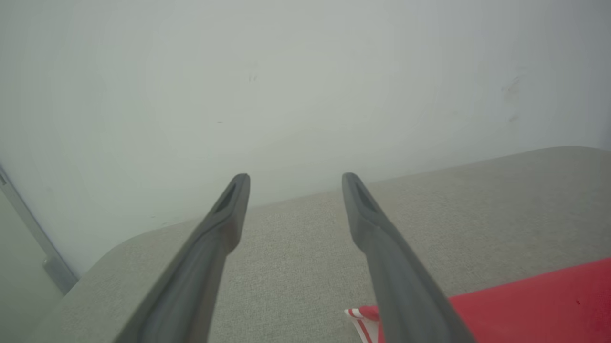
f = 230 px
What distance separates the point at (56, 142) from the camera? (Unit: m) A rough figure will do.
0.57 meters.
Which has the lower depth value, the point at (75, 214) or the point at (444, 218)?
The point at (444, 218).
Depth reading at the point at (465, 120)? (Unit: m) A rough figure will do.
0.68 meters.
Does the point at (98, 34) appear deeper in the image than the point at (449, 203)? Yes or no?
Yes.
